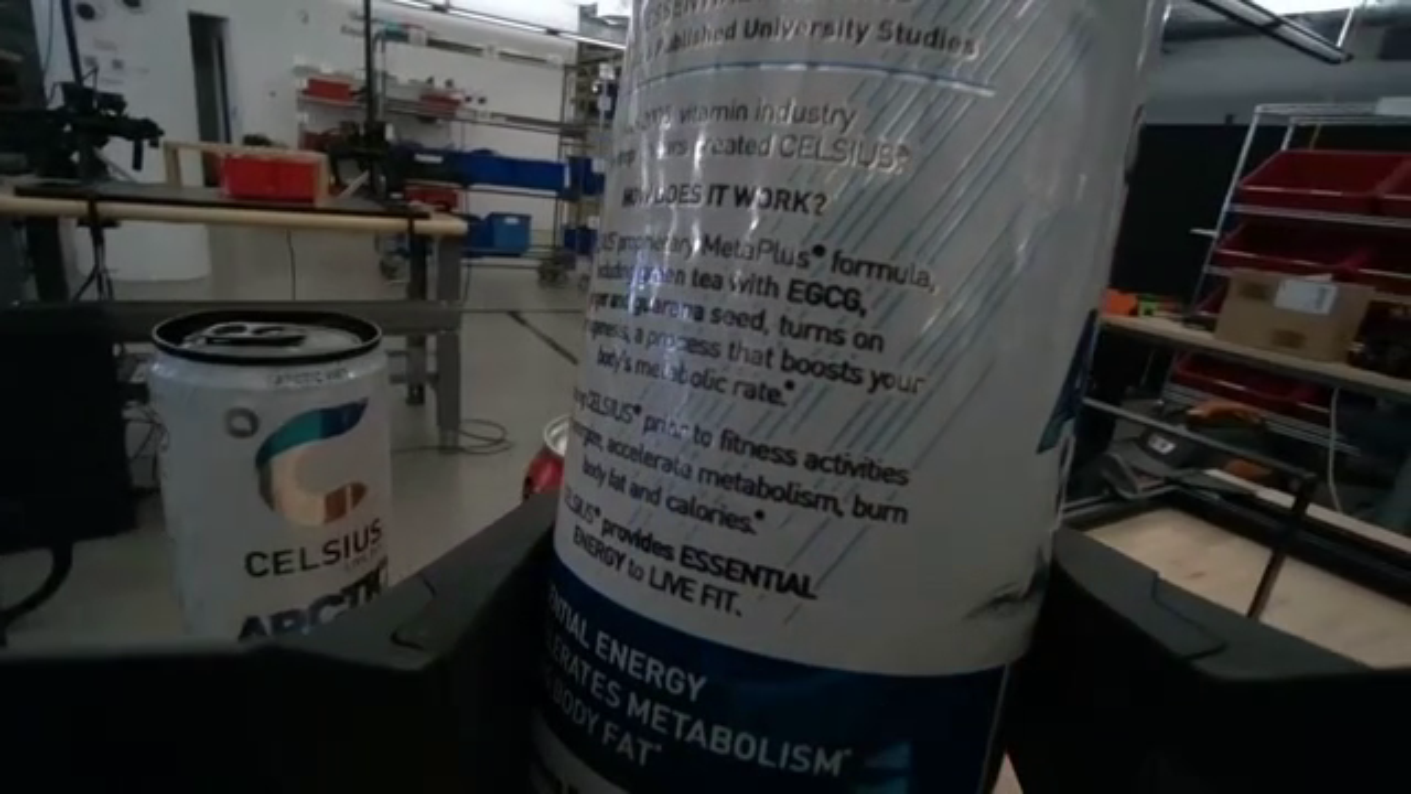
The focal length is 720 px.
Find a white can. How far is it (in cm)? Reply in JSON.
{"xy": [865, 199], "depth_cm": 6.3}
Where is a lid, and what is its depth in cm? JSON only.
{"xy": [281, 338], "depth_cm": 19.1}
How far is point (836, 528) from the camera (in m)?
0.06
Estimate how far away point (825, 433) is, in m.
0.06
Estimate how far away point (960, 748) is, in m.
0.07
